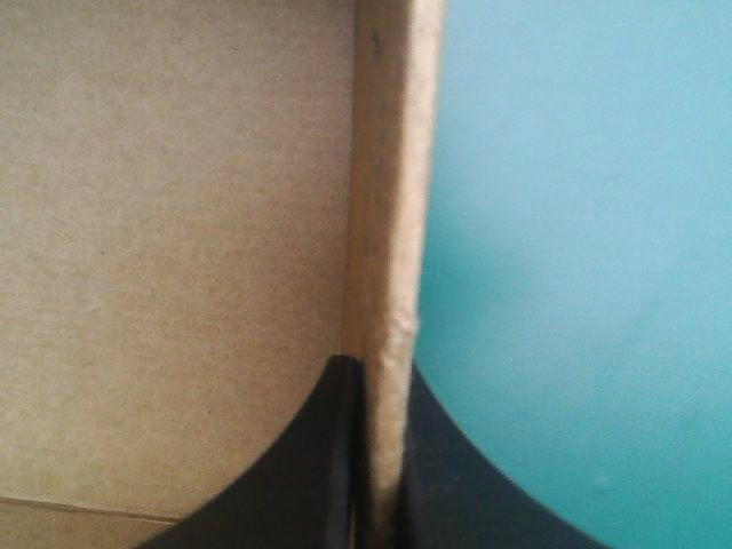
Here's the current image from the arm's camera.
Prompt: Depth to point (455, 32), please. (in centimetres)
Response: about 17.5 centimetres

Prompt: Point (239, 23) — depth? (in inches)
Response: about 6.0 inches

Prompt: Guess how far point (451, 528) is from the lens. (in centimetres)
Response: about 6.3 centimetres

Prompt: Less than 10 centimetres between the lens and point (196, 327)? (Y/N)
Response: N

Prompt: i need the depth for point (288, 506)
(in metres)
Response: about 0.067 metres

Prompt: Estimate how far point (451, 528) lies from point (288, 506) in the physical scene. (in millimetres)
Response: about 19 millimetres

